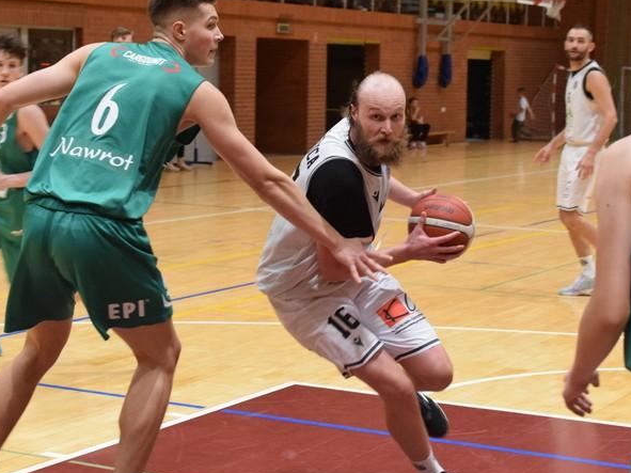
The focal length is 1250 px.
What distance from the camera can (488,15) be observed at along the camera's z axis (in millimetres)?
30184

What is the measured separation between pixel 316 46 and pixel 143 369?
20.7 meters

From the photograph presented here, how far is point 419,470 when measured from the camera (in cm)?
454

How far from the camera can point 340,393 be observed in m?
6.32

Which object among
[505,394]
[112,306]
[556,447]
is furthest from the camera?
[505,394]

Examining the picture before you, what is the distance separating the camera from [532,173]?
2123cm

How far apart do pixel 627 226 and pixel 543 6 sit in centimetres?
2948

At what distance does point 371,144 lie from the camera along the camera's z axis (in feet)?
14.4

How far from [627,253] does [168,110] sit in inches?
75.9

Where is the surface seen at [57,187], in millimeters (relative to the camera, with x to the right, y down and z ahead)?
(-847, -161, 4118)

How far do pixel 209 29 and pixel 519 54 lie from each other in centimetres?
2851

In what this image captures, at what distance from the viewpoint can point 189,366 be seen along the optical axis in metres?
7.05

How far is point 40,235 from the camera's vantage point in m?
4.12

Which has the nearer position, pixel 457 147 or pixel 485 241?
pixel 485 241

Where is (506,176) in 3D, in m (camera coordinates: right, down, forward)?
(3.14, -0.98, 20.43)

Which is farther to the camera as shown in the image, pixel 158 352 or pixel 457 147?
pixel 457 147

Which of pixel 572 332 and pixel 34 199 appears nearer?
pixel 34 199

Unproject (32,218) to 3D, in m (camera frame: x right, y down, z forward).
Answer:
(-0.94, -0.06, 4.17)

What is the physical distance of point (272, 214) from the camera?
14870mm

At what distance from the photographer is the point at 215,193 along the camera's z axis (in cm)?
1689

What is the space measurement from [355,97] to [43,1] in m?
14.8

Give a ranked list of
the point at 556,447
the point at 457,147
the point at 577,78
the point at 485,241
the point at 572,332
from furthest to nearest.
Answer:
the point at 457,147 → the point at 485,241 → the point at 577,78 → the point at 572,332 → the point at 556,447

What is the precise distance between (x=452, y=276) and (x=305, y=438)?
5.11 m
